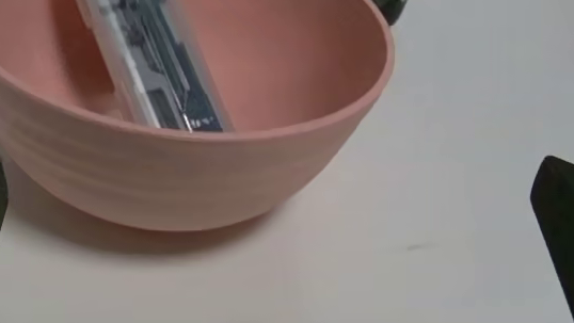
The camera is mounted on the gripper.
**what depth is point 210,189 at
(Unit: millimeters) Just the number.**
212

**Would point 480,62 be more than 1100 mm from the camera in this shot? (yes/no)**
no

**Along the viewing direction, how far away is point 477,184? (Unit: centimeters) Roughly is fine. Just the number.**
33

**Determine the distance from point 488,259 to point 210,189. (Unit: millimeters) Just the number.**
137

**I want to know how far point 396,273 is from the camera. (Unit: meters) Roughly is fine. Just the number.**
0.27

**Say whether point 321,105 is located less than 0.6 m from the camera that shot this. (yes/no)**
yes

